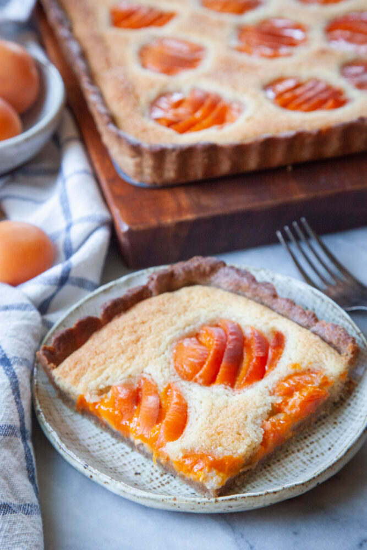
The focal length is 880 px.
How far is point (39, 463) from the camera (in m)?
0.342
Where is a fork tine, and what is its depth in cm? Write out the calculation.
Location: (328, 252)
Opposite edges: (301, 218), (358, 282)
Apparent size = √((358 − 301)² + (282 − 218)²) = 86 px
Real size ≈ 4.1 cm
Distance from the camera = focal length × real size / apparent size = 880 × 4.1 / 86 = 42.0 cm
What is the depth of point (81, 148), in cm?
47.0
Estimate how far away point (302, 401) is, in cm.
33.3
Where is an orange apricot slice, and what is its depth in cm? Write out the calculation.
Location: (193, 110)
Opposite edges: (149, 110), (241, 110)
Apparent size = 241 − 149 = 92 px
Real size ≈ 4.6 cm
Distance from the camera = focal length × real size / apparent size = 880 × 4.6 / 92 = 44.0 cm
